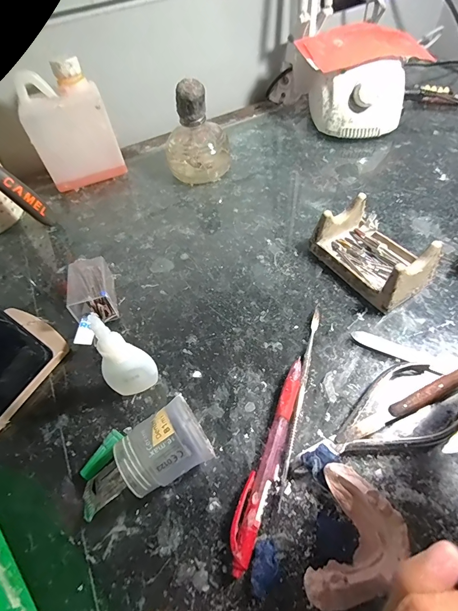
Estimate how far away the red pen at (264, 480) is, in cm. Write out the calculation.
Edge pixels: (300, 359), (232, 573)
Real span parallel to the image plane ≈ 15.0 cm
Apparent span = √((300 - 232)² + (573 - 359)²) = 225 px
Focal length ≈ 340 px
Distance = focal length × real span / apparent span = 340 × 15.0 / 225 = 22.7 cm
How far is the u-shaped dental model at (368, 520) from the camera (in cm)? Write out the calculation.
Edge pixels: (345, 464), (345, 610)
Real span parallel to the image plane ≈ 8.2 cm
Apparent span = 610 - 464 = 146 px
Distance = focal length × real span / apparent span = 340 × 8.2 / 146 = 19.1 cm
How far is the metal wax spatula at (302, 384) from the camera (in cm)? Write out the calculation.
Edge pixels: (318, 308), (281, 484)
Real span parallel to the image plane ≈ 13.5 cm
Apparent span = √((318 - 281)² + (484 - 308)²) = 180 px
Distance = focal length × real span / apparent span = 340 × 13.5 / 180 = 25.5 cm
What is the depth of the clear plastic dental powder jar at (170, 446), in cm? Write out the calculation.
Edge pixels: (119, 473), (200, 424)
Real span parallel to the image plane ≈ 6.0 cm
Apparent span = √((200 - 119)² + (473 - 424)²) = 95 px
Distance = focal length × real span / apparent span = 340 × 6.0 / 95 = 21.5 cm
